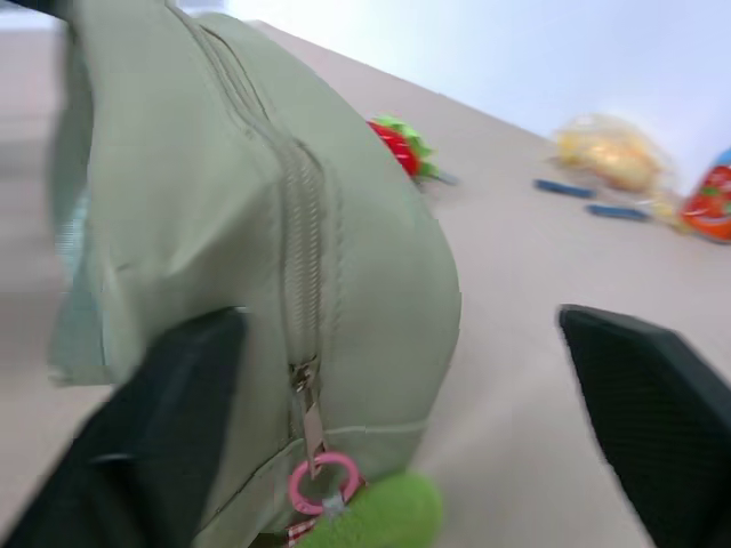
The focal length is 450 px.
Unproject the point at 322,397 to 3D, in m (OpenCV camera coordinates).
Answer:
(-0.009, 0.031, 0.113)

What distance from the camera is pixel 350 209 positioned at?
0.335ft

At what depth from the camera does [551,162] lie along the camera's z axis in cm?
53.5

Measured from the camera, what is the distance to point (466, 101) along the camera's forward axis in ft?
2.21

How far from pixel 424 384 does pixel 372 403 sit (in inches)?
0.75

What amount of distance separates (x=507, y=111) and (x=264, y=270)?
633 millimetres

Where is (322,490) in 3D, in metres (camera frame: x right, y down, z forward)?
(-0.010, 0.060, 0.125)

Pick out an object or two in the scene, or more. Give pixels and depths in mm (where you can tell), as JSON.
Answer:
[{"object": "green plush keychain", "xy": [383, 515]}, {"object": "green pouch", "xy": [230, 206], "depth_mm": 88}]

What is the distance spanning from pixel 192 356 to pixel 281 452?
53 millimetres

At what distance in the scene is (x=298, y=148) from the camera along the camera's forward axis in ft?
0.32

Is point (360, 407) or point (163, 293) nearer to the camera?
point (163, 293)

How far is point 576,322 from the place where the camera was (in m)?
0.10

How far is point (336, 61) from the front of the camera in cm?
75.9

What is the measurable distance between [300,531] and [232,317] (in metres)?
0.07

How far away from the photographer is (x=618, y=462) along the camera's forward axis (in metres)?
0.08

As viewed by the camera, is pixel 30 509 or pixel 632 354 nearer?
pixel 30 509

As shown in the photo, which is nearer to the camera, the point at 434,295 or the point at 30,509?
the point at 30,509

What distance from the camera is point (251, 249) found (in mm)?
92
